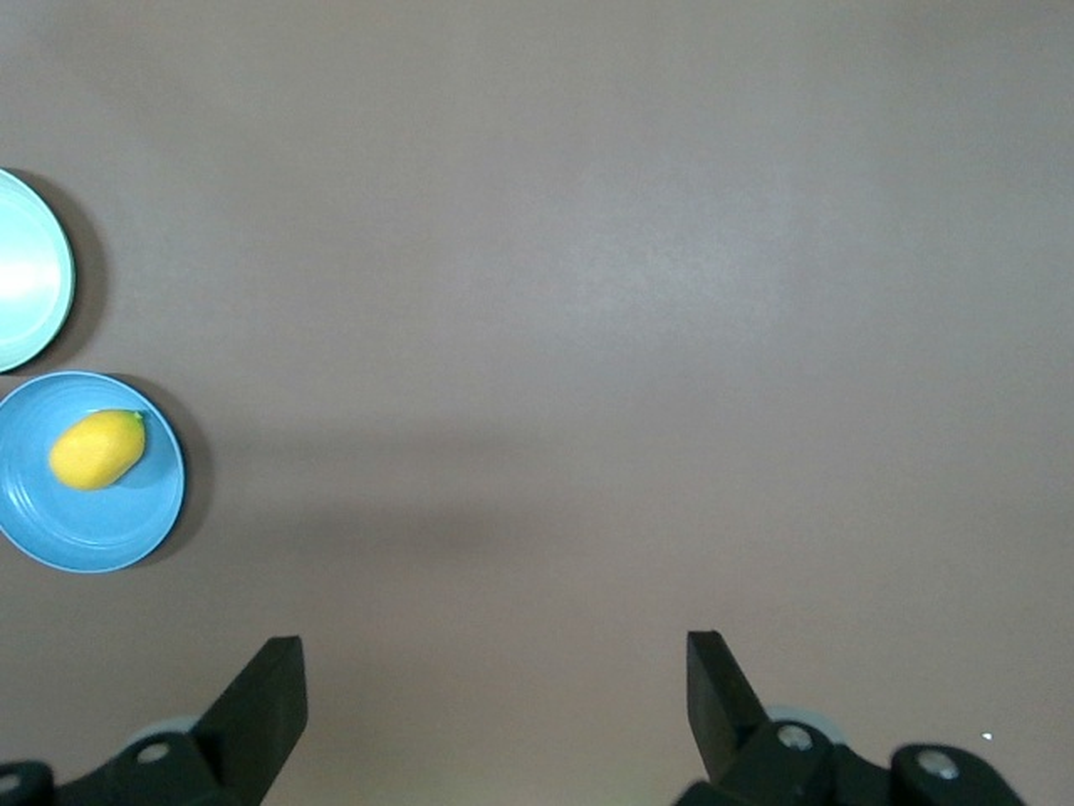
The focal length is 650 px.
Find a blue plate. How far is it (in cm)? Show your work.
Pixel: (103, 529)
Opposite edges: (92, 373), (92, 571)
Span in the image = 571 - 373 = 198 px
True span ~ 19.5 cm
Distance from the camera = focal length * true span / span in the image = 650 * 19.5 / 198 = 64.0 cm
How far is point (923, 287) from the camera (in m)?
0.608
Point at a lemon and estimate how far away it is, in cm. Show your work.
Pixel: (103, 445)
Opposite edges: (75, 423), (125, 473)
Span in the image = sqrt((125 - 75)**2 + (473 - 423)**2) = 71 px
True span ~ 6.1 cm
Distance from the camera = focal length * true span / span in the image = 650 * 6.1 / 71 = 55.8 cm
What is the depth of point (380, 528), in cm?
64.4
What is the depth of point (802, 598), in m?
0.644
